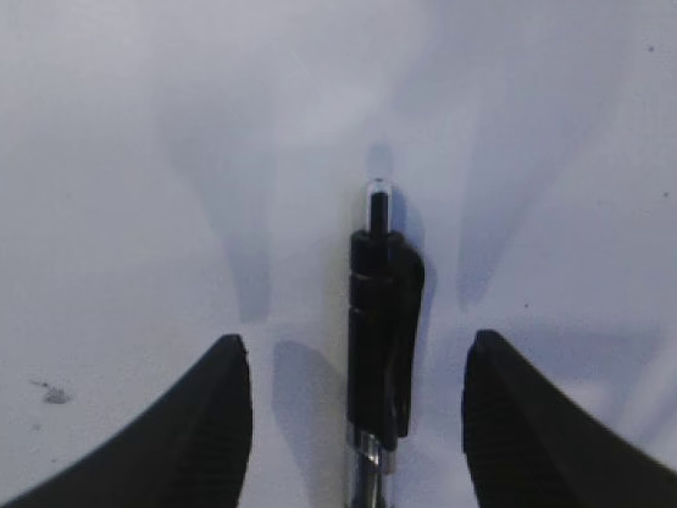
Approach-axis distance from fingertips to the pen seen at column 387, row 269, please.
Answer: 0.8 centimeters
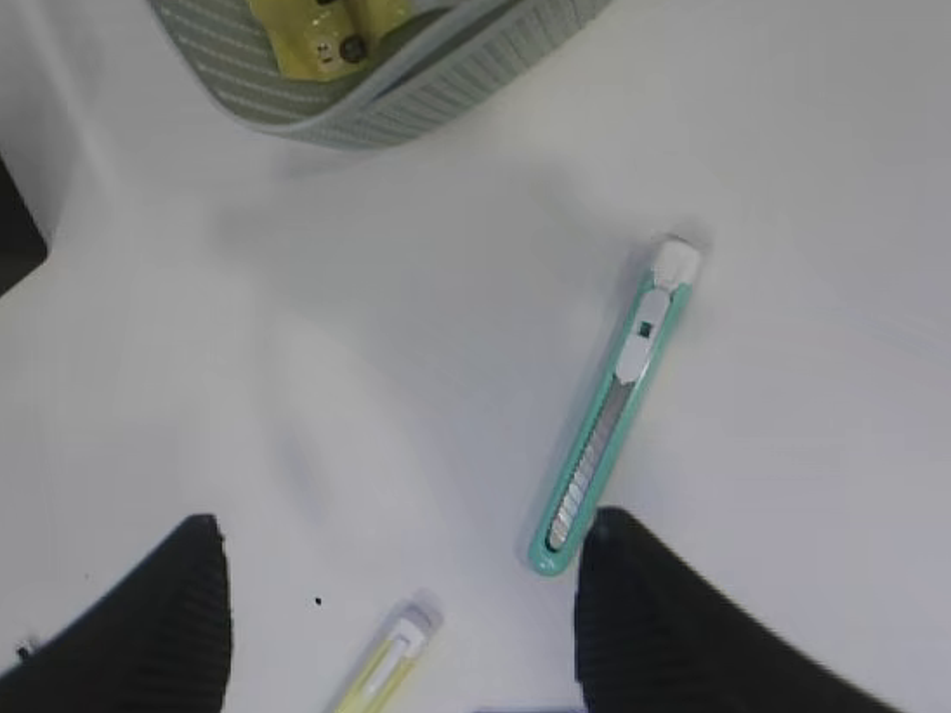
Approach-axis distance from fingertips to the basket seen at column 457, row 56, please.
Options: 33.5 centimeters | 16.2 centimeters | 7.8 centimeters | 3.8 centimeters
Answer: 16.2 centimeters
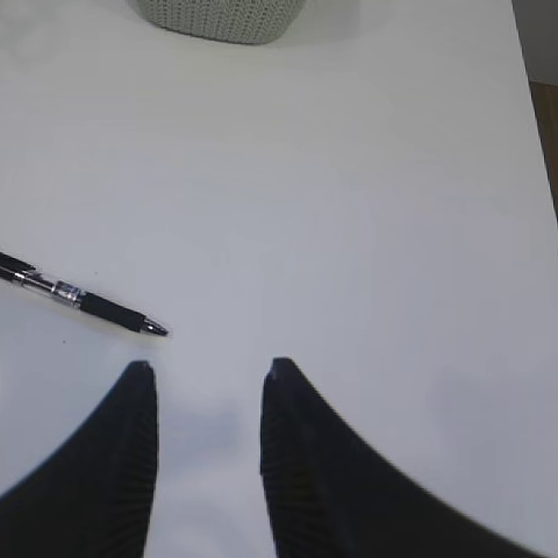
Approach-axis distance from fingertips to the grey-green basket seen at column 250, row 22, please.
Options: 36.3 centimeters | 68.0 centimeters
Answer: 36.3 centimeters
